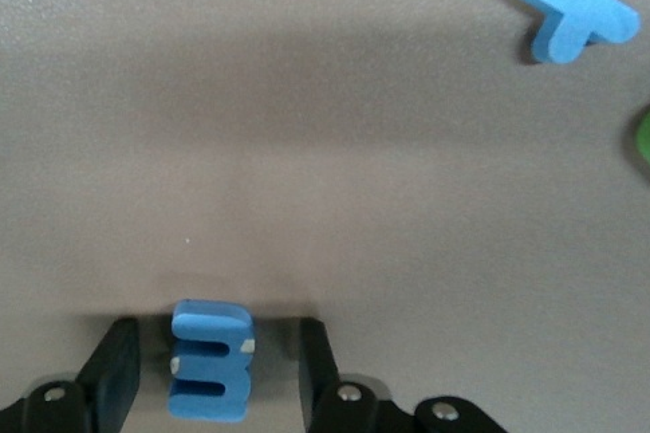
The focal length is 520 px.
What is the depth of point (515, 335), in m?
0.156
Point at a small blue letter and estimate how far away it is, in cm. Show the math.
Position in the image: (211, 362)
Edge pixels: (171, 358), (251, 364)
Size in the image = √((251 - 171)² + (364 - 358)²) = 80 px
Actual size ≈ 2.3 cm
Depth = focal length · actual size / size in the image = 520 · 2.3 / 80 = 14.9 cm
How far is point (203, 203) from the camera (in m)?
0.142
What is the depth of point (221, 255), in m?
0.147
